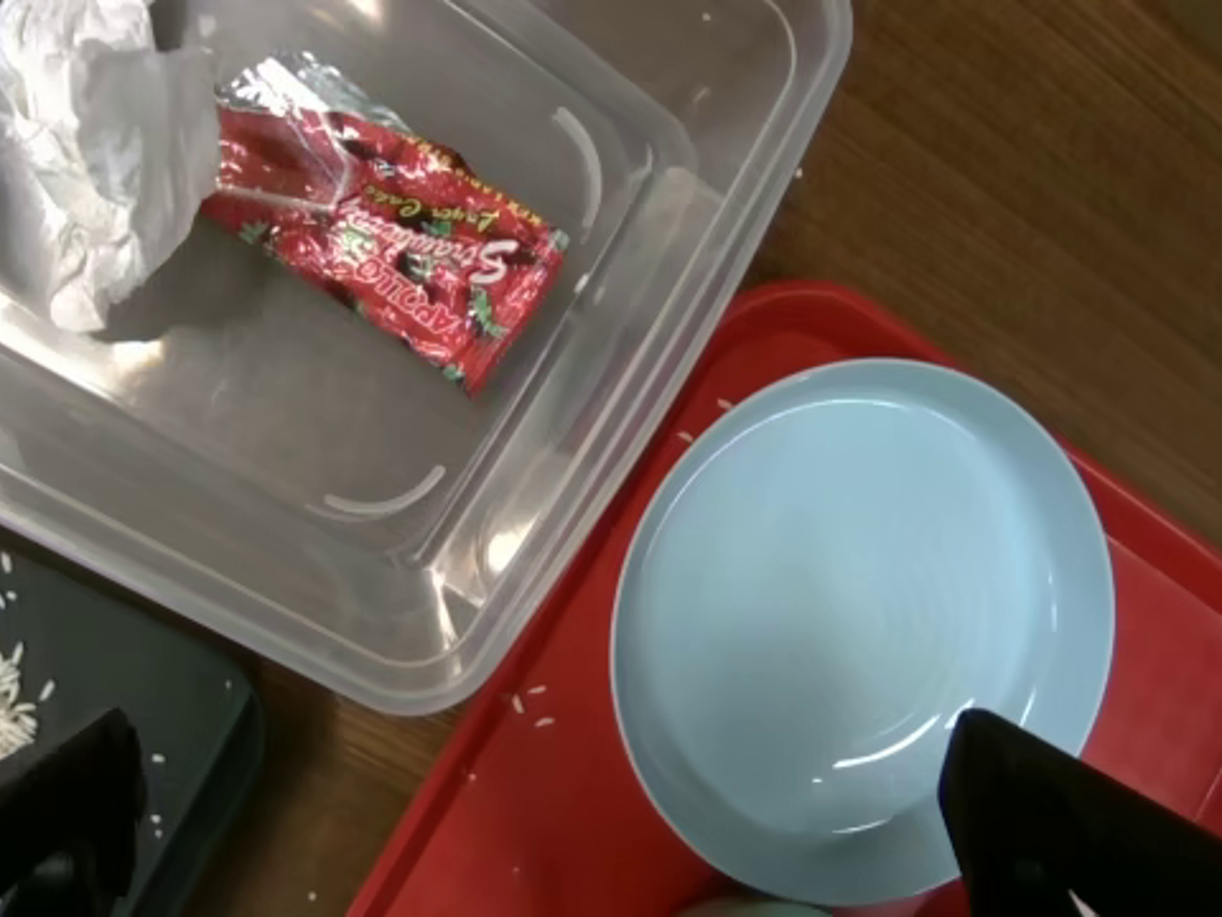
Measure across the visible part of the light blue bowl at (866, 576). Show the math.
True size ≈ 18.5 cm
Opposite edges: (667, 820), (1045, 434)
Apparent size = √((1045 − 667)² + (820 − 434)²) = 540 px
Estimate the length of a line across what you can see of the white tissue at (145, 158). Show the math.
True size ≈ 4.9 cm
Opposite edges: (26, 167), (216, 153)
Apparent size = √((216 − 26)² + (167 − 153)²) = 191 px
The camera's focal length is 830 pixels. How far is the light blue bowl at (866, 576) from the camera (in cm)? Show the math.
Distance from the camera = focal length × true size ÷ apparent size = 830 × 18.5 ÷ 540 = 28.4 cm
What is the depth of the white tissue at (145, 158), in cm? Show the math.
Distance from the camera = focal length × true size ÷ apparent size = 830 × 4.9 ÷ 191 = 21.3 cm
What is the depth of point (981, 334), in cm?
30.4
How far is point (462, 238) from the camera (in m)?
0.235
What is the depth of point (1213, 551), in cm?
31.3
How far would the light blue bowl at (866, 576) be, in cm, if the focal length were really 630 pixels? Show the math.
Distance from the camera = focal length × true size ÷ apparent size = 630 × 18.5 ÷ 540 = 21.6 cm
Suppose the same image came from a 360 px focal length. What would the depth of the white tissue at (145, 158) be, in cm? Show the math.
Distance from the camera = focal length × true size ÷ apparent size = 360 × 4.9 ÷ 191 = 9.2 cm
